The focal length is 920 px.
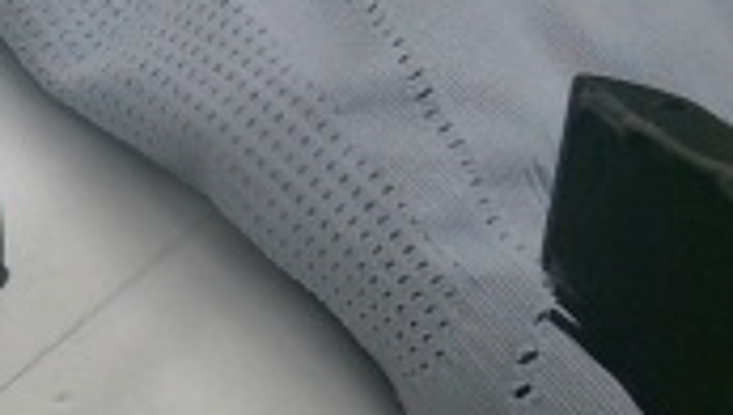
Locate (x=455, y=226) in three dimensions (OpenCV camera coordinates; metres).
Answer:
(0.016, 0.004, 0.185)

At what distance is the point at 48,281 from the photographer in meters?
0.168

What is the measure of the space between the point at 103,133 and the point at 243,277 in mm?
43

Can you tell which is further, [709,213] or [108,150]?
[108,150]

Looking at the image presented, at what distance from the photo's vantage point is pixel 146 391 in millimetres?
165

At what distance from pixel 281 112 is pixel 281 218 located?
2.1cm

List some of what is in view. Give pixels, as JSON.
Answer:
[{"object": "garment", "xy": [336, 40]}]

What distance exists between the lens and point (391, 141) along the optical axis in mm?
191

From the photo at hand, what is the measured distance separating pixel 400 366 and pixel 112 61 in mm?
84

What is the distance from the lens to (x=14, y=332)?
0.159 metres

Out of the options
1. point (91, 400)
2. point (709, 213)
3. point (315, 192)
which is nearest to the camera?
point (709, 213)

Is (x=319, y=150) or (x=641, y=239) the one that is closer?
(x=641, y=239)

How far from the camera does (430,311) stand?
0.584 feet

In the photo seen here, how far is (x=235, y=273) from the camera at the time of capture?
7.43 inches

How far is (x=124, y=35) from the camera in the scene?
189 millimetres

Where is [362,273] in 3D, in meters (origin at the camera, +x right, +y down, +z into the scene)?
(-0.001, 0.013, 0.181)

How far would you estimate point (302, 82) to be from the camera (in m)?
0.188
